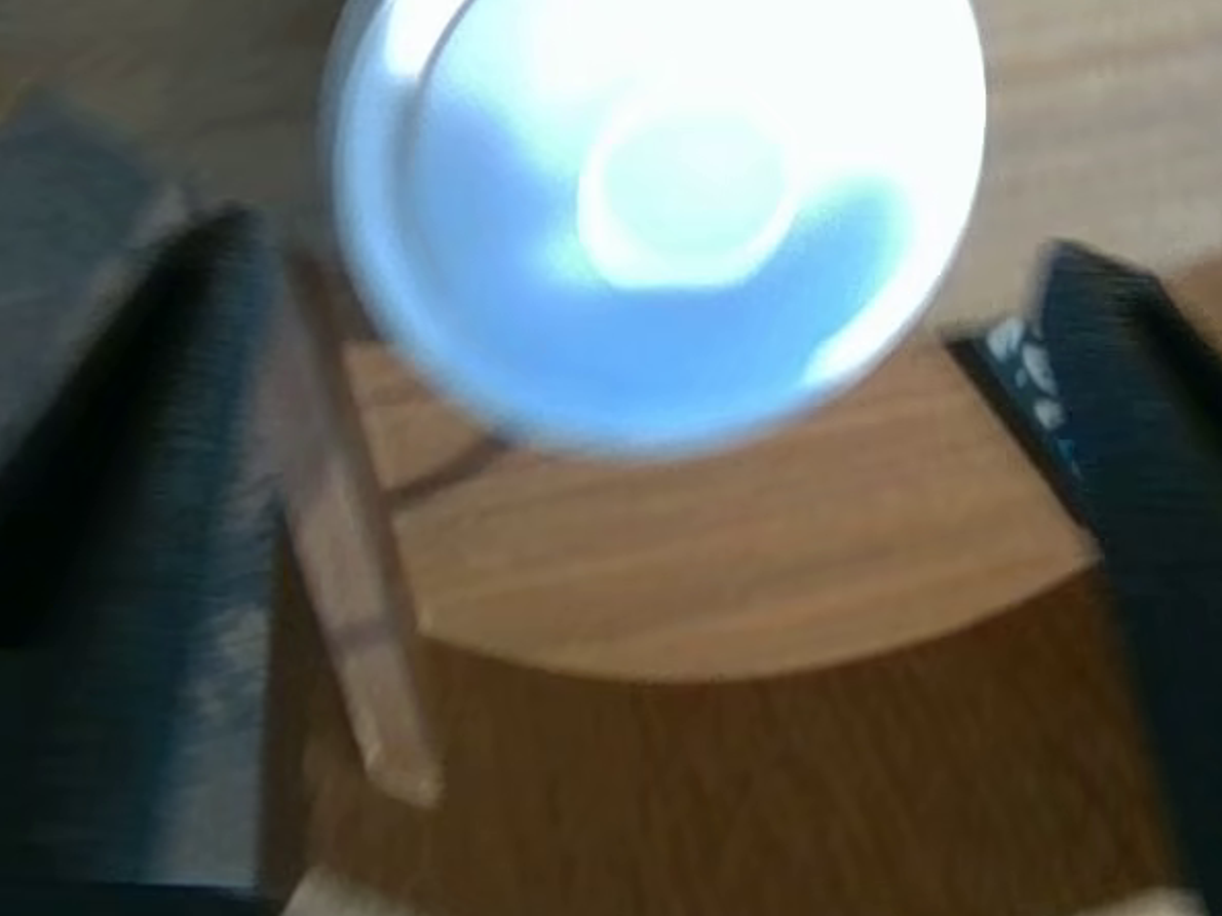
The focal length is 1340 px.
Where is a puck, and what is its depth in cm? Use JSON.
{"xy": [654, 126], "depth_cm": 14.5}
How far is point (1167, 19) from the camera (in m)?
0.216
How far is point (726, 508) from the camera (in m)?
0.365
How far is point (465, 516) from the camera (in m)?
0.356
